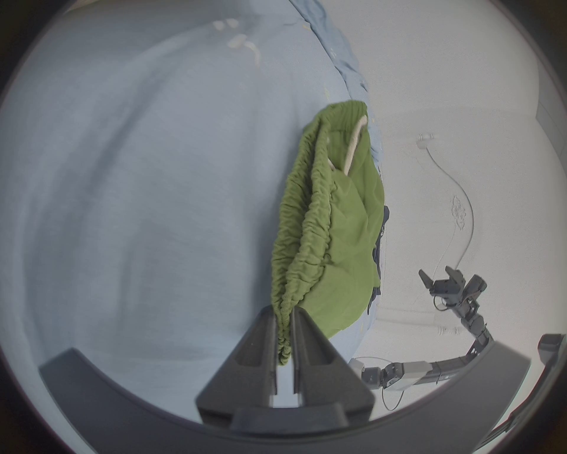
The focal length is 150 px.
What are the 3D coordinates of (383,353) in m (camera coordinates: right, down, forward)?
(0.585, 0.741, 0.630)

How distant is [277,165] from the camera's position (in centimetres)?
10.9

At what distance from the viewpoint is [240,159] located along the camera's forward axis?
8.3 cm

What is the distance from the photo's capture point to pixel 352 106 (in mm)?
128

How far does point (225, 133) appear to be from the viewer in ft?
0.236

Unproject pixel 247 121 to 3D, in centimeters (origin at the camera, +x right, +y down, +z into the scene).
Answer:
(-2.3, -6.6, 8.3)

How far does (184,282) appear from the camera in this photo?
6.0 cm

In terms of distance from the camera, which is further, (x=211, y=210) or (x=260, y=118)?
(x=260, y=118)

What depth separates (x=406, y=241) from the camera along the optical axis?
78.7 cm

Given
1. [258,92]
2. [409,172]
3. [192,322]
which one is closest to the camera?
[192,322]

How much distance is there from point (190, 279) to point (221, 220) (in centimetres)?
3.3

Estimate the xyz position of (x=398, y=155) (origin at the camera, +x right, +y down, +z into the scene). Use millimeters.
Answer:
(926, -580, 980)

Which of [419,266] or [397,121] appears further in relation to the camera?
[397,121]

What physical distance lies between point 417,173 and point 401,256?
24.40 inches

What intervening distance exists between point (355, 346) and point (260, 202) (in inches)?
25.50

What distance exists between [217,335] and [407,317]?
104.0 centimetres

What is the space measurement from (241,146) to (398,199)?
1.165m

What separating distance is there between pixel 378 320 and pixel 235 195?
105.0 centimetres

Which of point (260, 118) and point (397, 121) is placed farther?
point (397, 121)

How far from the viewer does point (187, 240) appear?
0.062 meters

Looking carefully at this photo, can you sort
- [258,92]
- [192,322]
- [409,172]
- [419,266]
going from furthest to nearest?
[409,172] > [419,266] > [258,92] > [192,322]

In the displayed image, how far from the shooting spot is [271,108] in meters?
0.101

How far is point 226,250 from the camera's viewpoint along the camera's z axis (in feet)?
0.258
